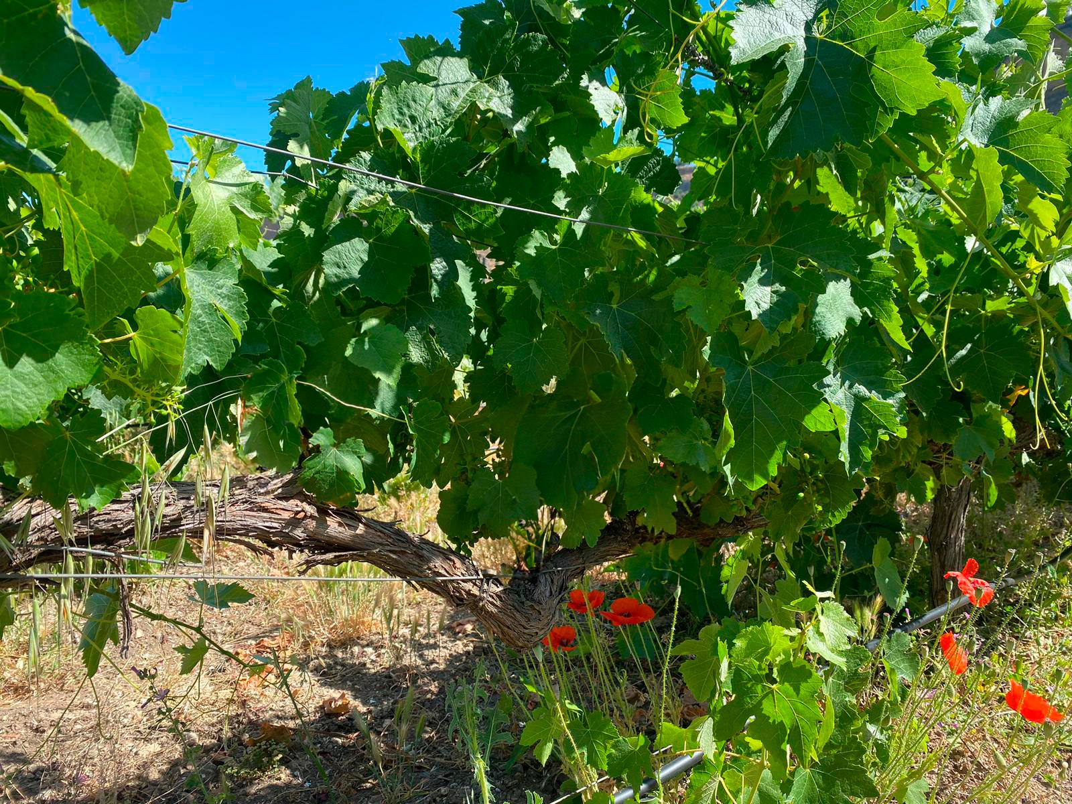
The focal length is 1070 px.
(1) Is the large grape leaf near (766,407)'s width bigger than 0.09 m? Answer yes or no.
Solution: Yes.
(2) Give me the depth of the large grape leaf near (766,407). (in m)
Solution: 1.134 m.
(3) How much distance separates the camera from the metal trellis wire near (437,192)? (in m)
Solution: 1.059 m.
